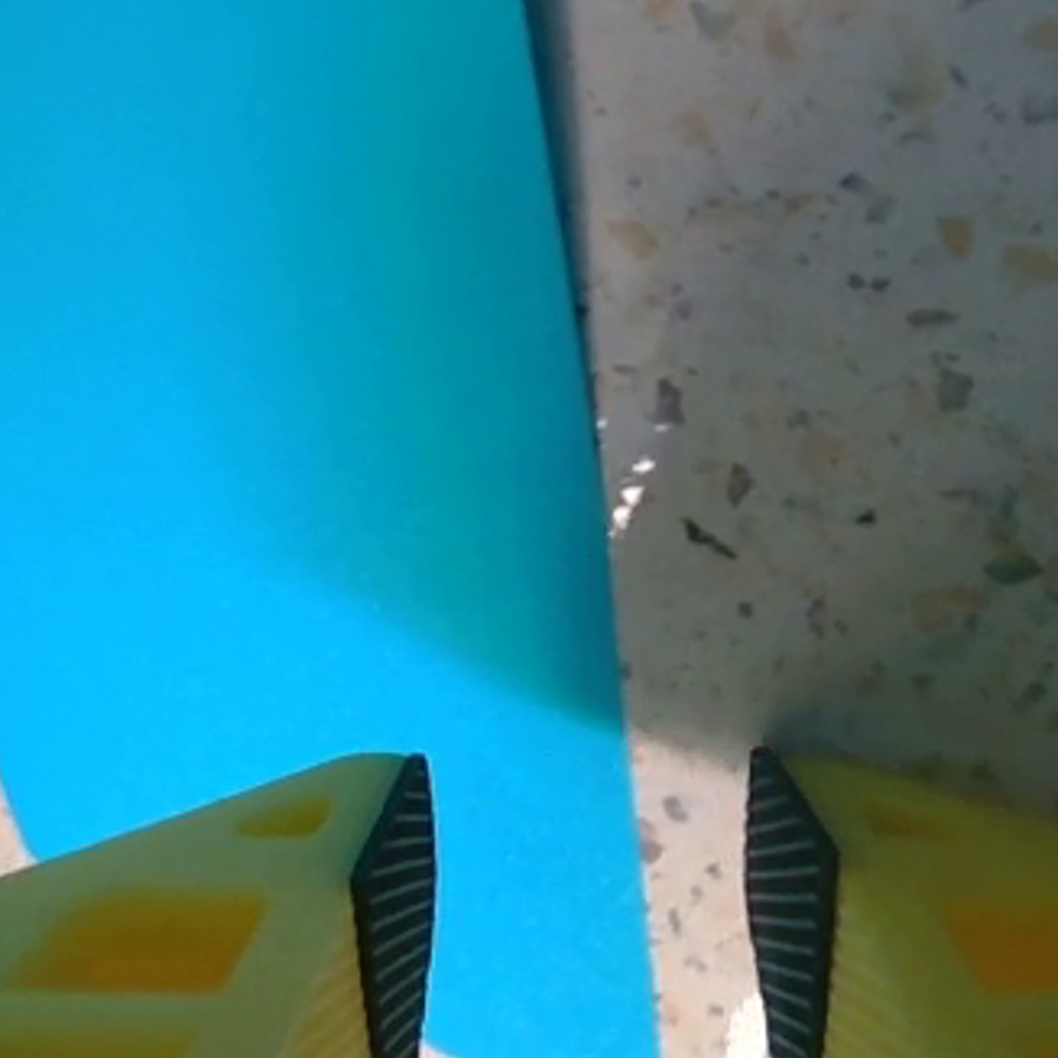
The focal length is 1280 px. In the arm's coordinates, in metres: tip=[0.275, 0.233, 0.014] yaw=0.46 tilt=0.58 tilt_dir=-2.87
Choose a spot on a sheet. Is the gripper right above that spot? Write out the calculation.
Sheet: at (183, 202)
Spot straight below the gripper: (643, 758)
Offset right in the image: about -0.044 m
Offset up in the image: about 0.040 m
Image right, in the arm's axes = (cos(yaw), sin(yaw)) = (cos(0.46), sin(0.46)) = (0.896, 0.444)
Image up, in the arm's axes = (-sin(yaw), cos(yaw)) = (-0.444, 0.896)
Move = offset right * image right + offset up * image up = -0.044 * (0.896, 0.444) + 0.040 * (-0.444, 0.896) = (-0.057, 0.016) m
Target = tip + move = (0.275, 0.233) + (-0.057, 0.016) = (0.218, 0.249) m
Length of the move = sqrt((-0.057)^2 + 0.016^2) = 0.059 m
Lined up (within 0.02 m)? 0.059 >= 0.02, so no
